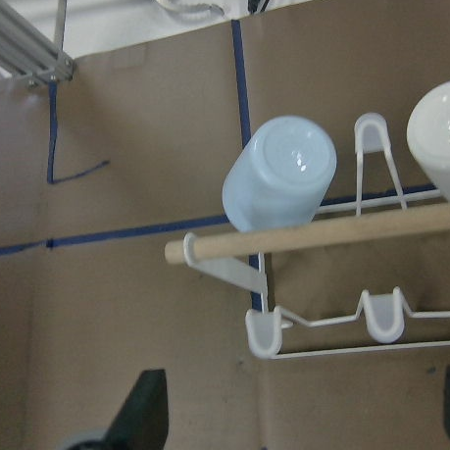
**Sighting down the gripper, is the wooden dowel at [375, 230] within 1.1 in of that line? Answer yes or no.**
No

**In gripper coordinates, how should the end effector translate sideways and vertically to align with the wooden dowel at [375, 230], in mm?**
right: 45, up: 40

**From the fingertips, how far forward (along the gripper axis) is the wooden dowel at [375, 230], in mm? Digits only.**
88

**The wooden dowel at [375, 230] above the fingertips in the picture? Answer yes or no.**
Yes

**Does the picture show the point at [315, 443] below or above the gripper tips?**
Below

